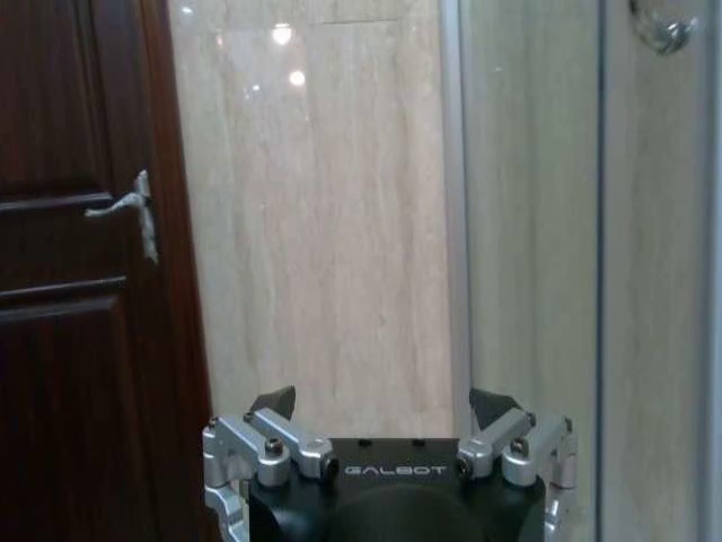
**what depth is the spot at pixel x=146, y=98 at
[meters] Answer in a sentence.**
The distance from the camera to the spot at pixel x=146, y=98 is 0.654 meters.

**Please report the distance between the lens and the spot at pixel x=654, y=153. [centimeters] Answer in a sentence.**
The distance between the lens and the spot at pixel x=654, y=153 is 32.1 centimeters.

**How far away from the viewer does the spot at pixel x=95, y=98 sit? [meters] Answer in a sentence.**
The spot at pixel x=95, y=98 has a depth from the camera of 0.737 meters.

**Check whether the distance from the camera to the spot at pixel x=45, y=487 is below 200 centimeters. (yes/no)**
yes

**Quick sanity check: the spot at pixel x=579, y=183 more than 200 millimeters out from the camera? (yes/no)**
yes

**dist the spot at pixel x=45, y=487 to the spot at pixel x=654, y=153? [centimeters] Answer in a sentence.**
The Euclidean distance from the spot at pixel x=45, y=487 to the spot at pixel x=654, y=153 measures 117.3 centimeters.

